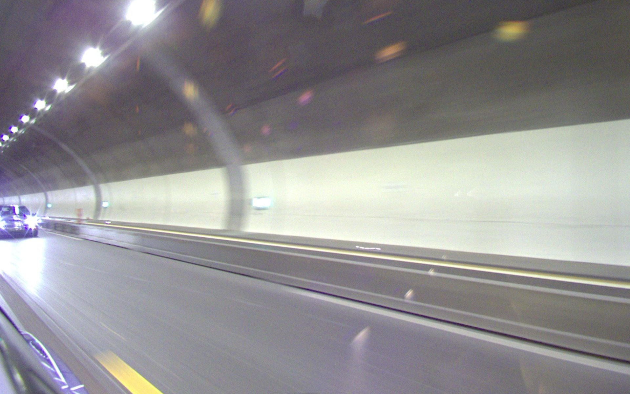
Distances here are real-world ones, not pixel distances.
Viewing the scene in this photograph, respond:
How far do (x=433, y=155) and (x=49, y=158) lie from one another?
36618 mm

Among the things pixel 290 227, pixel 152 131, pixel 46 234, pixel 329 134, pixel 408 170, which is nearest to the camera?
pixel 408 170

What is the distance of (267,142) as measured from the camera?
13323mm

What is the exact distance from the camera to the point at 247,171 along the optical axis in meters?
14.8

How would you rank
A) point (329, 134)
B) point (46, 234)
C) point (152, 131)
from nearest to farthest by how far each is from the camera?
point (329, 134) → point (46, 234) → point (152, 131)

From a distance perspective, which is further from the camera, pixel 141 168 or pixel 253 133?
pixel 141 168

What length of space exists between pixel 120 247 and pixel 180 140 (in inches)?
307

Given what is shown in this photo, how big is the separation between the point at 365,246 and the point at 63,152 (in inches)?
1173

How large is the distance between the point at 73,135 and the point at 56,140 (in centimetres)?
409

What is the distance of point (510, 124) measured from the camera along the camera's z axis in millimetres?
7921

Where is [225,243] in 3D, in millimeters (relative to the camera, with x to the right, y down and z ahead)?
(-2896, 1576, 11208)

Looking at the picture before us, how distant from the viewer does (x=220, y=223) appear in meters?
16.2

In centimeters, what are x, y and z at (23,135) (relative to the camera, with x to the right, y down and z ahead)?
(-2475, -509, 2828)

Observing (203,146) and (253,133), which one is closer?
(253,133)

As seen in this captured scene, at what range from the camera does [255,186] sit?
48.1 feet

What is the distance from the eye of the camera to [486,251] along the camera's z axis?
8.23 meters

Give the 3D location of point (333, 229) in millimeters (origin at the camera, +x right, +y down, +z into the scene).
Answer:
(841, 1145, 11596)

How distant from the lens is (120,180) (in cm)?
2468

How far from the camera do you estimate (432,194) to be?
948 centimetres

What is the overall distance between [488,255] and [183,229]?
13.3m

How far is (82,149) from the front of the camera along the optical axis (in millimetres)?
25272

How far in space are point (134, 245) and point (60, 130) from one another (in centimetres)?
1999

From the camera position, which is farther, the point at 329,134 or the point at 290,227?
the point at 290,227
